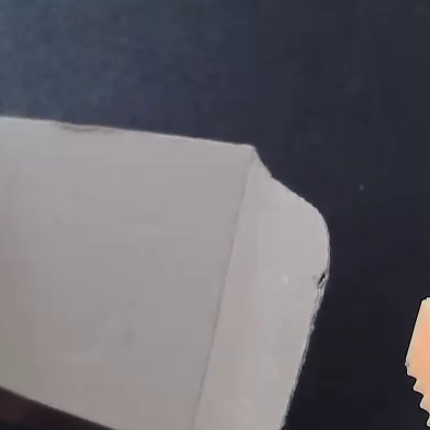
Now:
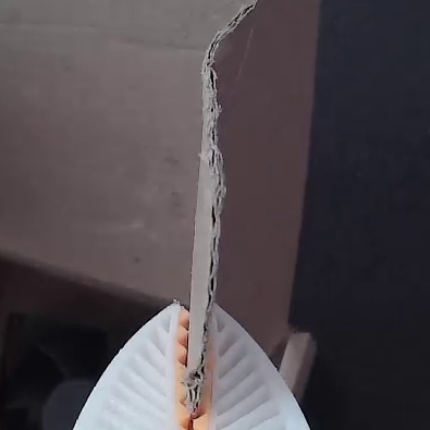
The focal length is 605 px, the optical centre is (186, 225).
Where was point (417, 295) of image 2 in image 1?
[331, 405]
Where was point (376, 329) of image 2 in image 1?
out of view
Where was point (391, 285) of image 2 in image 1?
[308, 397]
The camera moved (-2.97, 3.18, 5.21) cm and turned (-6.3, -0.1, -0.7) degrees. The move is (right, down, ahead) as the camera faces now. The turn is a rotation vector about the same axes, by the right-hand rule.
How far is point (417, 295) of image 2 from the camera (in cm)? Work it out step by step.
Same point in image 1: (331, 405)
Lens distortion: too large to triangulate
Estimated depth ≈ 25.9 cm
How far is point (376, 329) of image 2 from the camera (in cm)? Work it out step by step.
Same point in image 1: out of view, so can't triangulate
Estimated depth ≈ 26.0 cm
